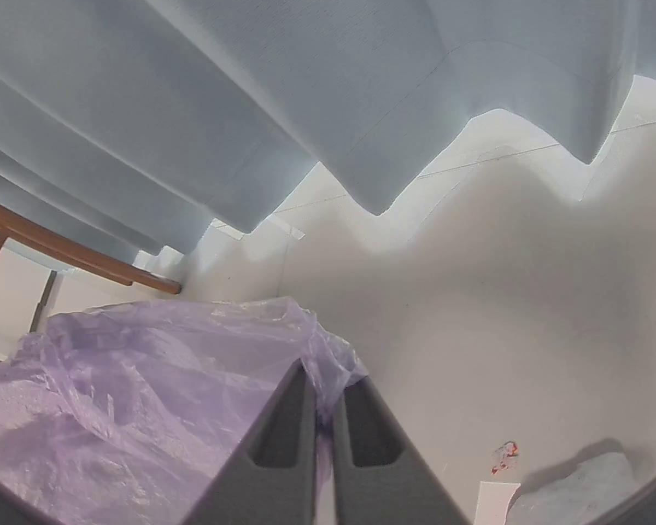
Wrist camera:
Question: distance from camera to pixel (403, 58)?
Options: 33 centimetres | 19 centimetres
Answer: 19 centimetres

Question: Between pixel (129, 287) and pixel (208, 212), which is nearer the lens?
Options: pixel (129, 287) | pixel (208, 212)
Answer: pixel (208, 212)

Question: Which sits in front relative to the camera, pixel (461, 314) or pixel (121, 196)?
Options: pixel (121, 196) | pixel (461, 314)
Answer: pixel (461, 314)

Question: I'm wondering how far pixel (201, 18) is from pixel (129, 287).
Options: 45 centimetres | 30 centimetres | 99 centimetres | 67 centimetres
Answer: 67 centimetres

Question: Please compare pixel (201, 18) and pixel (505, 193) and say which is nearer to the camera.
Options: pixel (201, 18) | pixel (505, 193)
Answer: pixel (201, 18)

